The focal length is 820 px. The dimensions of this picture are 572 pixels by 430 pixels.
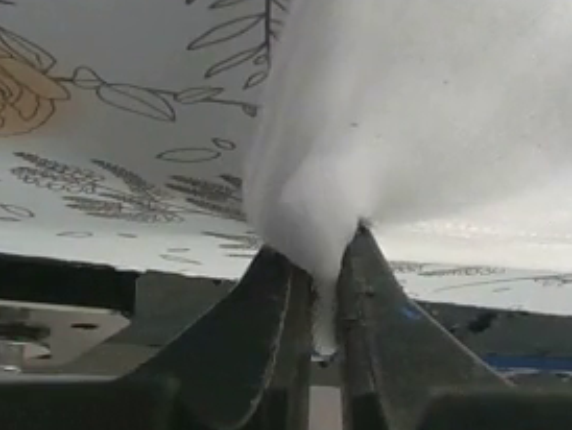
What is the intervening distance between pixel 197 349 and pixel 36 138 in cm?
4.2

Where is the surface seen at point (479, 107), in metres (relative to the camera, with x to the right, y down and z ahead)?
(0.026, -0.014, 0.107)

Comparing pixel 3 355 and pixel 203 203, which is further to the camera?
pixel 3 355

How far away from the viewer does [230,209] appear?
0.140m

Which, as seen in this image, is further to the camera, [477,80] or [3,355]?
[3,355]

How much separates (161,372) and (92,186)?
0.053 m

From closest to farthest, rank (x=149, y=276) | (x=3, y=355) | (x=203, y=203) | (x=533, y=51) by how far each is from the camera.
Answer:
(x=533, y=51)
(x=203, y=203)
(x=149, y=276)
(x=3, y=355)

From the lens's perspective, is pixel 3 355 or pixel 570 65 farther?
pixel 3 355

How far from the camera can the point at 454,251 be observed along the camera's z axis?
0.539 feet

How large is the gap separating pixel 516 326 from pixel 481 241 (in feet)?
0.339

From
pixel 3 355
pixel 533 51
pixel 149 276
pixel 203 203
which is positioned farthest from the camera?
pixel 3 355

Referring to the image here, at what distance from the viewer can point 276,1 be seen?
8.3 centimetres

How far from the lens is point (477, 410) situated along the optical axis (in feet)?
0.126

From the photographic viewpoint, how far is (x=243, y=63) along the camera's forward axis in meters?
0.095

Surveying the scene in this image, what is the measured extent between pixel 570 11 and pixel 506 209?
59mm

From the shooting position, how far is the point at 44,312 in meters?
0.186

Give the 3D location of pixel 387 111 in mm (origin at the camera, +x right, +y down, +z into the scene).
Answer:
(13, -14, 106)

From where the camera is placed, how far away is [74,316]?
190mm

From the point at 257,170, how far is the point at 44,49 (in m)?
0.041

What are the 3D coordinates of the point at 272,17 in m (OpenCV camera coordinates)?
(-0.001, -0.021, 0.086)

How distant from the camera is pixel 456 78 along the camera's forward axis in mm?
100

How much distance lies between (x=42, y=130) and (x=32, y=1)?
0.030m

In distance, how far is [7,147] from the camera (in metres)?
0.115
